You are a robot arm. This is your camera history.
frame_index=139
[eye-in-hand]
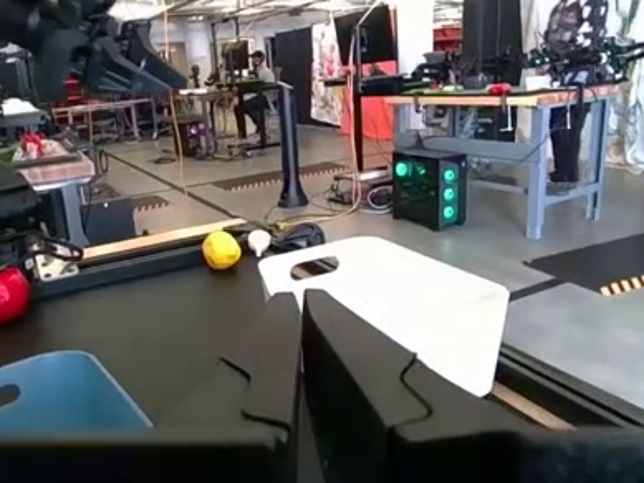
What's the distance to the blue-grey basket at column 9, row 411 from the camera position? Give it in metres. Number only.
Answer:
0.36
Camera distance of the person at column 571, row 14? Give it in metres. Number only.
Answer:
3.67
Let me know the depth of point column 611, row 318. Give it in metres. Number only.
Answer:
2.46
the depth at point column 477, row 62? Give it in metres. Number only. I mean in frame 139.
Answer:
3.46
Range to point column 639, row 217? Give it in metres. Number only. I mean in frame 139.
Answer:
3.66
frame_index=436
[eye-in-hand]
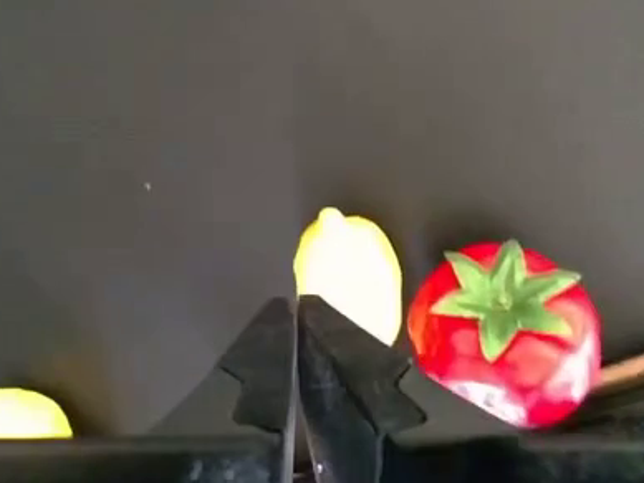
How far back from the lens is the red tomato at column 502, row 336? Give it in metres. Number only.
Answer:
0.19
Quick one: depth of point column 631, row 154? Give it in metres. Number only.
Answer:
0.23
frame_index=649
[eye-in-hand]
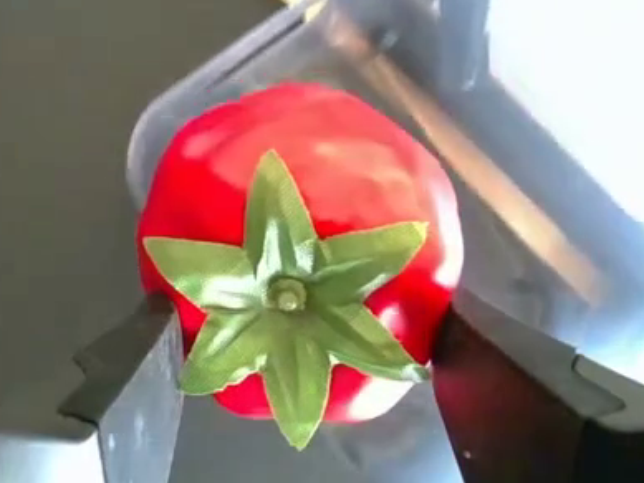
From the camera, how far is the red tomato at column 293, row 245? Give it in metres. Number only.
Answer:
0.09
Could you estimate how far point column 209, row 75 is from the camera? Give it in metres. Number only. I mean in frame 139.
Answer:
5.06
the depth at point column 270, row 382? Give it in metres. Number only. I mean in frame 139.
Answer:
0.06
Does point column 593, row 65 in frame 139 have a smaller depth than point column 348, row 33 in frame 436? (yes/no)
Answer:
No.
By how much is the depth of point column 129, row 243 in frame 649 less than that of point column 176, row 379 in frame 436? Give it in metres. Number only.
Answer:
0.08
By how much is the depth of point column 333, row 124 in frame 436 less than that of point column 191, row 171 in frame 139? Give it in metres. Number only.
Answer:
4.65
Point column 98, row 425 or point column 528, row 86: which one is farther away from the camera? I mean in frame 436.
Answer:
point column 98, row 425
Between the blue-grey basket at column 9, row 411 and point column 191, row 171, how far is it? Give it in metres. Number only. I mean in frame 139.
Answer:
4.72
